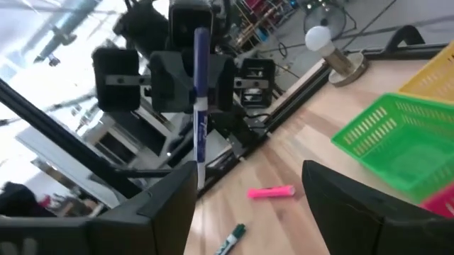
> Please report the left/right offset of the magenta marker @ (282, 190) from the gripper.
1) left by 91 millimetres
2) right by 91 millimetres
2
> How far must the end effector travel sideways and vertically to aim directly at the red basket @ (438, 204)?
1) right by 179 millimetres, then down by 80 millimetres
2) right by 179 millimetres, then up by 80 millimetres
3) left by 179 millimetres, then up by 80 millimetres
4) left by 179 millimetres, then down by 80 millimetres
1
> Please report the distance between the fingertips and the blue marker @ (202, 32).
1) 107 millimetres
2) 51 millimetres
1
> how far ahead along the gripper direction is the magenta marker @ (282, 190)
1) 447 millimetres
2) 263 millimetres
2
